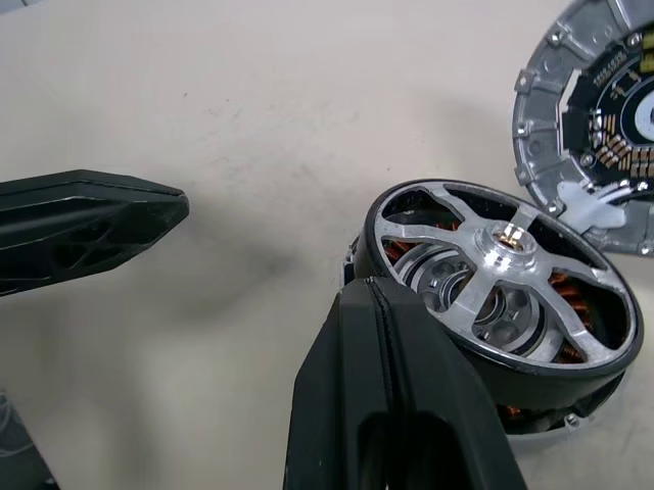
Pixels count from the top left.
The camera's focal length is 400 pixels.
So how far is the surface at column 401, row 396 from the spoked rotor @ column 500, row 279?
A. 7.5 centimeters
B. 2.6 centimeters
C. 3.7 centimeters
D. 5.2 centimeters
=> A
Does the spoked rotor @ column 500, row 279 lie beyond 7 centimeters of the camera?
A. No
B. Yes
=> B
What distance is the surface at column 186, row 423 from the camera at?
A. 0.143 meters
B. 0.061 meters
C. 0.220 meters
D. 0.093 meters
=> A
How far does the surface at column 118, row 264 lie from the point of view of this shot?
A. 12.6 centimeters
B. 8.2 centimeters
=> A
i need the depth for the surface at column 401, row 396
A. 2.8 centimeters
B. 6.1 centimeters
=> B
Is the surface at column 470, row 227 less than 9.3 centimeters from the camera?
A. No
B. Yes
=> A
